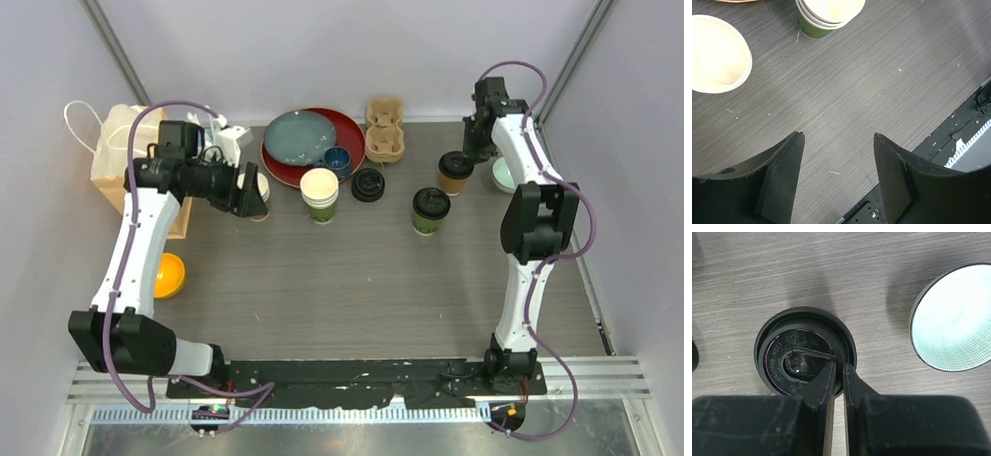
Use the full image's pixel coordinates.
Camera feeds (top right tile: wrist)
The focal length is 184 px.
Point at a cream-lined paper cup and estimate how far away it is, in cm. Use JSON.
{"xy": [717, 54], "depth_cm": 28.5}
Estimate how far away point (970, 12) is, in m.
0.48
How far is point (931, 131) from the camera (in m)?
0.48
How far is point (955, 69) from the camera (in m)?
0.48
